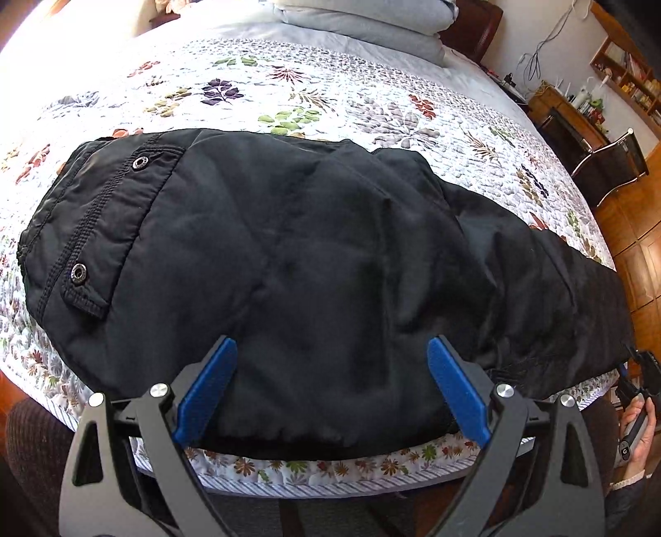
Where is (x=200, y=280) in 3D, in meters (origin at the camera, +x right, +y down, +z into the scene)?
(-0.072, 0.005, 0.126)

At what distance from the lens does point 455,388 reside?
0.081 meters

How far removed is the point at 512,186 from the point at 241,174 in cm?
43.6

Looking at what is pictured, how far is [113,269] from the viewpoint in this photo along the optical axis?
0.107m

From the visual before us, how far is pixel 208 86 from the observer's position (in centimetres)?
29.1

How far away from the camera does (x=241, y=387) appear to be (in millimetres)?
121

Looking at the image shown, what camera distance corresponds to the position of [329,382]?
131 millimetres

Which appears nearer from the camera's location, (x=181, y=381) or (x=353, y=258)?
(x=181, y=381)

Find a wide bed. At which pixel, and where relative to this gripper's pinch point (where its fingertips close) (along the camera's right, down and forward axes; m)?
[372,95], offset (0.078, -0.376, 0.271)

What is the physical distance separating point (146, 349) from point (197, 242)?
6.8 cm

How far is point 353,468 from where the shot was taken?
14.3 centimetres

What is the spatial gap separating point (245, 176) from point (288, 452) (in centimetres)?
17.5

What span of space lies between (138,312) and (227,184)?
0.309ft

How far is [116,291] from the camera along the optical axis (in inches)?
4.12

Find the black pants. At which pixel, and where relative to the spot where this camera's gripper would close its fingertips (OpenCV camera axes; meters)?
(313, 264), offset (-0.010, -0.039, 0.017)

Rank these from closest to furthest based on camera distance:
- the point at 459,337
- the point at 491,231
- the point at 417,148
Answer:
the point at 459,337, the point at 491,231, the point at 417,148

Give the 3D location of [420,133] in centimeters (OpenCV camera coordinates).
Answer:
(14.9, -23.3, 36.4)

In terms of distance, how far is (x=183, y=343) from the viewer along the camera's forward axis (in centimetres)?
11.7

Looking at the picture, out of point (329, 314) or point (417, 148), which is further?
point (417, 148)
